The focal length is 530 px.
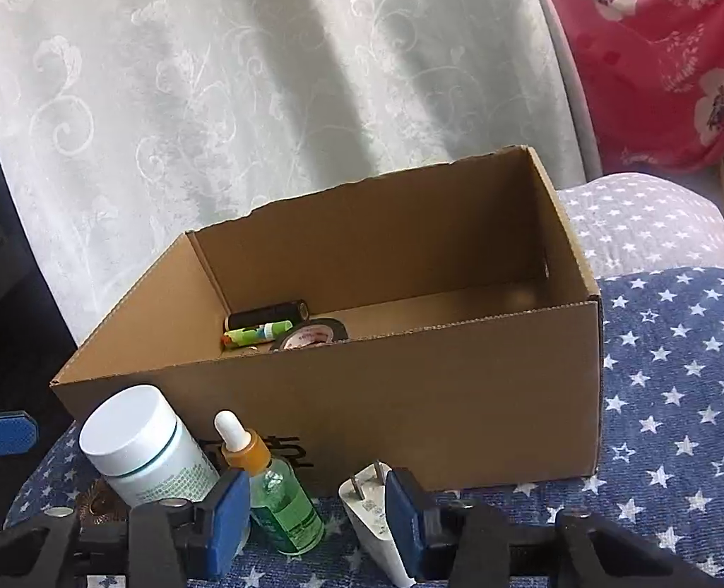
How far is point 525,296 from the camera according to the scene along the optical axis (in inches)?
15.80

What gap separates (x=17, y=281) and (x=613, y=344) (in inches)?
90.85

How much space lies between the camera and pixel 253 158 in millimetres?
792

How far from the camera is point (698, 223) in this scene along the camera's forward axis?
44.8 cm

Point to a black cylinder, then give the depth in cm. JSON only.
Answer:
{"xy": [265, 314], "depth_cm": 46.4}

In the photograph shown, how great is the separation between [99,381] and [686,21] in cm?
131.2

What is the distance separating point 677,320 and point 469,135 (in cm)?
86.7

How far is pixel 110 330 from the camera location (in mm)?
337

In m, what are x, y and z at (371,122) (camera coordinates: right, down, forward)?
(0.021, -0.336, 0.996)

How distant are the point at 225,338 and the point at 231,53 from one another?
613 mm

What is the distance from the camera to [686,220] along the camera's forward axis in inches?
17.29

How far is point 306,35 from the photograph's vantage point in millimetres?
887

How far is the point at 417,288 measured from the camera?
44.3 centimetres

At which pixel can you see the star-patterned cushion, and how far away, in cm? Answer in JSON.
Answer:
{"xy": [710, 436], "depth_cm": 23.7}

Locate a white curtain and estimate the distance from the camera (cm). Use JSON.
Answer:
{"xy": [253, 48], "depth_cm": 88.7}

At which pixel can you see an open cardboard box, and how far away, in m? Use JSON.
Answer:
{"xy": [465, 409], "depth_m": 0.232}

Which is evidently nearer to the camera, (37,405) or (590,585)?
(590,585)

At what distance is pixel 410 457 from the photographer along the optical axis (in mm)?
257

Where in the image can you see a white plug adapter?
(376,522)

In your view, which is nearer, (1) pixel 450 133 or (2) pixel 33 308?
(1) pixel 450 133

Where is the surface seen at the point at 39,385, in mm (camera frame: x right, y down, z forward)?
(-1146, 304, 1606)

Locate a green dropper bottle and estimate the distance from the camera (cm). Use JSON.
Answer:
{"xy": [278, 485], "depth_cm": 24.1}

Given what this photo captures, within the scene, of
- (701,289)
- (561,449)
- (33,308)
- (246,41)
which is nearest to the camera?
(561,449)
